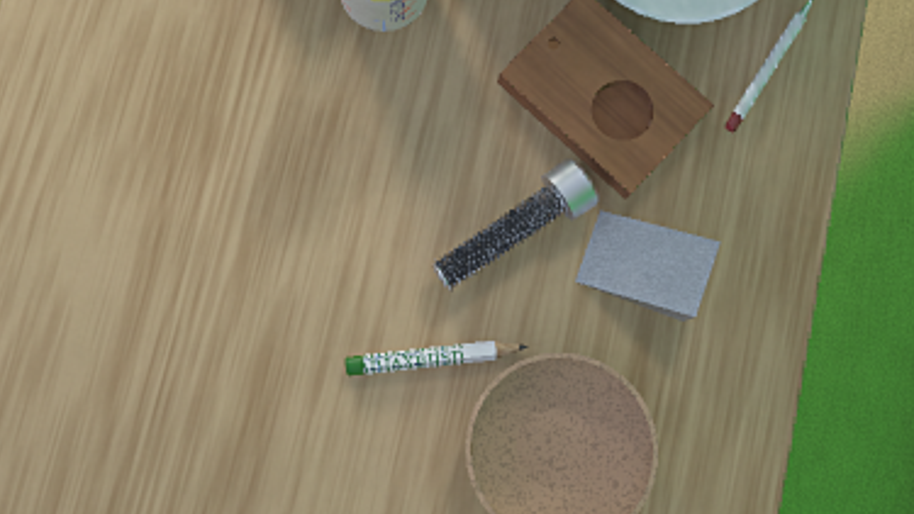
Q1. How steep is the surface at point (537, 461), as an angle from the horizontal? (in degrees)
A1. approx. 0 degrees

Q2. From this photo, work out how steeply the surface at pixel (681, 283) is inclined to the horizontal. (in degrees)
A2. approx. 25 degrees

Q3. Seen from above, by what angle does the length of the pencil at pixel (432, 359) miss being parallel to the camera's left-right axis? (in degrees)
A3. approx. 7 degrees

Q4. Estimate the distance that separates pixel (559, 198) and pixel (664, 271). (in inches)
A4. approx. 2.8 inches

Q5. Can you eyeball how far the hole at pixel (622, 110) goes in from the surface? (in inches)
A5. approx. 0.5 inches

